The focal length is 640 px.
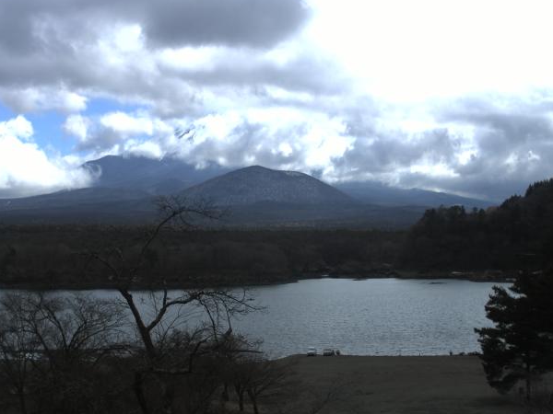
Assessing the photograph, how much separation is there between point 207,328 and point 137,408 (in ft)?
8.36

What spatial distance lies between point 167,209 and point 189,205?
34 centimetres

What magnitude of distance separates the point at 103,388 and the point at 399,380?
2149 cm

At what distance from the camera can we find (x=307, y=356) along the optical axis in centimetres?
3431

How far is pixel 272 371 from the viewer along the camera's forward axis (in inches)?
774

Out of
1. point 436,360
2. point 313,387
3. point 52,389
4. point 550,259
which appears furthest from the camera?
point 550,259

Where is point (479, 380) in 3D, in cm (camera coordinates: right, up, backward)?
(839, -718, -2633)

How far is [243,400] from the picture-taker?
23.8 meters

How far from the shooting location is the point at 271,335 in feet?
135

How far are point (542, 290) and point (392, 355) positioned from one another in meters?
16.5

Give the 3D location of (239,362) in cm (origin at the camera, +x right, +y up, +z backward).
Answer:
(-106, -441, -1809)

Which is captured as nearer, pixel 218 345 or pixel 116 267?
pixel 218 345

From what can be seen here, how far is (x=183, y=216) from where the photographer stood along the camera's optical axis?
23.9 ft

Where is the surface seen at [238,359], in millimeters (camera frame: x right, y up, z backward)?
(-1075, -4286, -17920)

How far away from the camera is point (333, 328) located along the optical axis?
147ft

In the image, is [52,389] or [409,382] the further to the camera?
[409,382]

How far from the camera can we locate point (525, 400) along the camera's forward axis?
58.8 feet

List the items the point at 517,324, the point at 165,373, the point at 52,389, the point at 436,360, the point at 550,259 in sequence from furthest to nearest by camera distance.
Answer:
1. the point at 550,259
2. the point at 436,360
3. the point at 517,324
4. the point at 52,389
5. the point at 165,373

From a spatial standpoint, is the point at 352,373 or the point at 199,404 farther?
the point at 352,373

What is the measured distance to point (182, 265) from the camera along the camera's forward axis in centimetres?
5868

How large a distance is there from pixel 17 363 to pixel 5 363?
0.89 feet

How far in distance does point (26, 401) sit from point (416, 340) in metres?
28.9

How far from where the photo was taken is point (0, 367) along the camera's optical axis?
14782mm
